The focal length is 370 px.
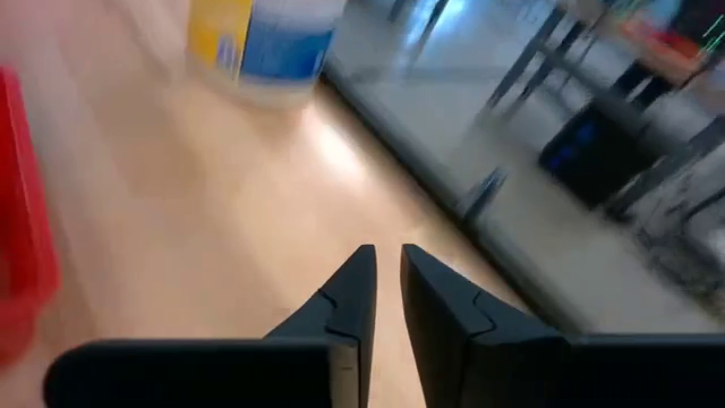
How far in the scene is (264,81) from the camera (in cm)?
27.1

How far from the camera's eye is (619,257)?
197.3cm

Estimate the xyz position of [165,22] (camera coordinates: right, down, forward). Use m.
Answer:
(-0.165, -0.153, 0.309)

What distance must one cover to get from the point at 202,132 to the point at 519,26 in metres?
4.528

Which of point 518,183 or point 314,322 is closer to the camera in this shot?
point 314,322

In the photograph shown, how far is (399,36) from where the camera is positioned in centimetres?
287.9

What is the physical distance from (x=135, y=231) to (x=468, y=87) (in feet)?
9.328

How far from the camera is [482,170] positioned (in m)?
2.014

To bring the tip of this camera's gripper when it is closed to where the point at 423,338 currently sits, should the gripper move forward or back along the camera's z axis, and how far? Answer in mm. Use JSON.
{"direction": "back", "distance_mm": 25}

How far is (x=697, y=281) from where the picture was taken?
207.4 centimetres

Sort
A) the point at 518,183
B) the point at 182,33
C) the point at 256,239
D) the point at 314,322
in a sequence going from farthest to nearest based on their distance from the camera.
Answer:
the point at 518,183, the point at 182,33, the point at 256,239, the point at 314,322

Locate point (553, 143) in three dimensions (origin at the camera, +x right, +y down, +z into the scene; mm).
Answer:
(1206, -369, 2300)

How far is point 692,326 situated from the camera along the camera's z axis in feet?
5.858

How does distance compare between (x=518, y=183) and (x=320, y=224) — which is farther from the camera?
(x=518, y=183)

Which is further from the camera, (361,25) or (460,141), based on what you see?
(361,25)

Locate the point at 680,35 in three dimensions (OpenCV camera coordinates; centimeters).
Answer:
(193.7, -100.9, 221.4)

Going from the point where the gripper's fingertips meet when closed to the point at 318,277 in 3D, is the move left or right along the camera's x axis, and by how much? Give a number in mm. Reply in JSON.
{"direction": "left", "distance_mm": 33}

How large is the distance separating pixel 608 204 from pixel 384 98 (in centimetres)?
156.0

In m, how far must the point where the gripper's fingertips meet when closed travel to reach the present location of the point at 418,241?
0.141

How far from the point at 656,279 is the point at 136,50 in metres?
2.491

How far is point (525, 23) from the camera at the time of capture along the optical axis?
3904mm

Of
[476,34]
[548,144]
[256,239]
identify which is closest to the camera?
[256,239]

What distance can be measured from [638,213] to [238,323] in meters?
2.866

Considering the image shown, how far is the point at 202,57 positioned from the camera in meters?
0.267

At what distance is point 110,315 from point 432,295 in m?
0.141

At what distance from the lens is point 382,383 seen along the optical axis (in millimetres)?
174

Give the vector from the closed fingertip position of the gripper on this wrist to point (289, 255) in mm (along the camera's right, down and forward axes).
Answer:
(-50, 11, 93)
